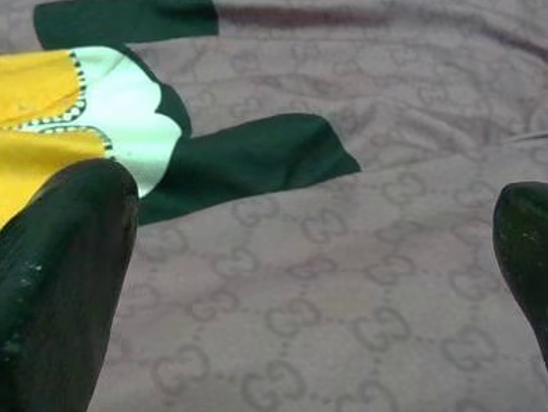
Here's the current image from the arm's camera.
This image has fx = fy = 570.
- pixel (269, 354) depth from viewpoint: 16.5 cm
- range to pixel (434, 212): 21.0 cm
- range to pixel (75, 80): 29.3 cm
